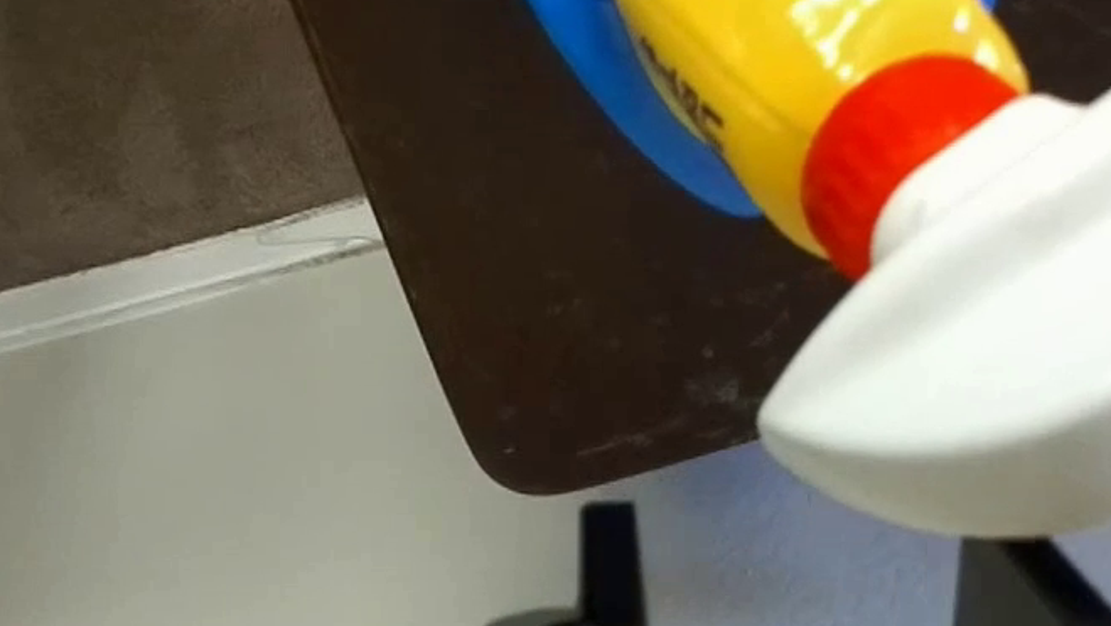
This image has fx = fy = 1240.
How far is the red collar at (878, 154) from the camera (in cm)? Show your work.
Actual span ≈ 2.9 cm
Endpoints: (812, 232), (961, 59)
Apparent span = sqrt((961 - 812)^2 + (232 - 59)^2) = 228 px
Distance from the camera = focal length * actual span / apparent span = 1240 * 2.9 / 228 = 15.8 cm
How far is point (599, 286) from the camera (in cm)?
41.5
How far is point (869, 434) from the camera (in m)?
0.137
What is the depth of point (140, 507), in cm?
93.1
